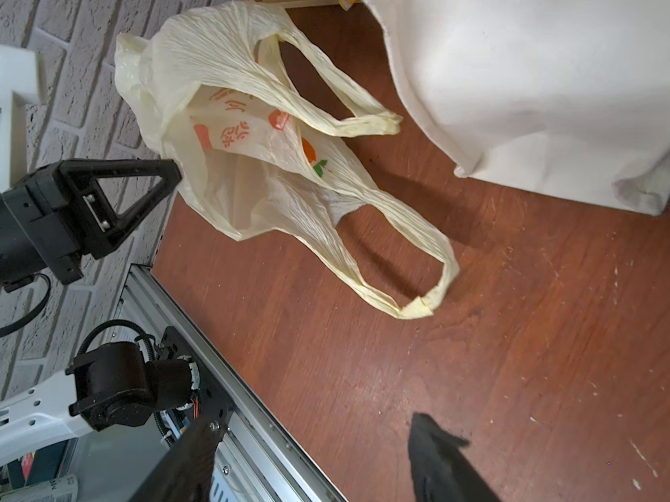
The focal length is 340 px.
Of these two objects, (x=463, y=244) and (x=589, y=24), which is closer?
(x=589, y=24)

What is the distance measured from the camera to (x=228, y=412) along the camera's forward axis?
1.421 feet

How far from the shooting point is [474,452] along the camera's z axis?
0.277m

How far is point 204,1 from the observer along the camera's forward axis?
61.1 centimetres

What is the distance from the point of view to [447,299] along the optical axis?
0.304m

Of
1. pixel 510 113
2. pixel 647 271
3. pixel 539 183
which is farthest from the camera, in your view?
pixel 539 183

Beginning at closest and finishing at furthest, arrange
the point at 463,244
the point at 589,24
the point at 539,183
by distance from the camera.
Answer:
the point at 589,24 → the point at 539,183 → the point at 463,244

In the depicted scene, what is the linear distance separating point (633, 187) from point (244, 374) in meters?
0.420

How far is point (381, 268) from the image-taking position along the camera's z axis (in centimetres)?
34.6

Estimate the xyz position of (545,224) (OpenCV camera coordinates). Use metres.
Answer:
(0.159, -0.019, 0.271)

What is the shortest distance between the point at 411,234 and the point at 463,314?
7.8 cm

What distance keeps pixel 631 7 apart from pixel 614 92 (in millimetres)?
34

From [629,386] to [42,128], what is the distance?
0.749 metres

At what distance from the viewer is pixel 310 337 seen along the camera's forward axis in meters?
0.385

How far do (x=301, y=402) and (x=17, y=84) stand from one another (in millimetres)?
353

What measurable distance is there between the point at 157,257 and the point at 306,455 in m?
0.439

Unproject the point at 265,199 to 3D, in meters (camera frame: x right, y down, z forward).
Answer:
(-0.070, -0.047, 0.325)

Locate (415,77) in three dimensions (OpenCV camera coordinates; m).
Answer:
(0.041, -0.085, 0.177)

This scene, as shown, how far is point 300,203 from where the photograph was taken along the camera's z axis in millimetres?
338

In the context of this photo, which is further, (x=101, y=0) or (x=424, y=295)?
(x=101, y=0)

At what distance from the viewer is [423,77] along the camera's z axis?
0.581 feet

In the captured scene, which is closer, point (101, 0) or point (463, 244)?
point (463, 244)

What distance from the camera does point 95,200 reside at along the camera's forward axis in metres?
0.240
